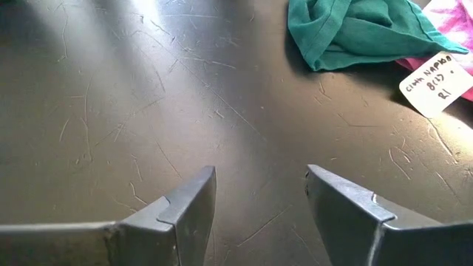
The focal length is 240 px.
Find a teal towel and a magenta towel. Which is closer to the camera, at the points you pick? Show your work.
Teal towel: pixel (349, 32), depth ≈ 18.9 cm
Magenta towel: pixel (448, 13), depth ≈ 22.0 cm
Compare the depths: 18.9 < 22.0
Answer: teal towel
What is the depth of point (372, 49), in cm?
19.0
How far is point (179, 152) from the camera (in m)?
0.162
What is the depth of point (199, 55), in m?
0.207
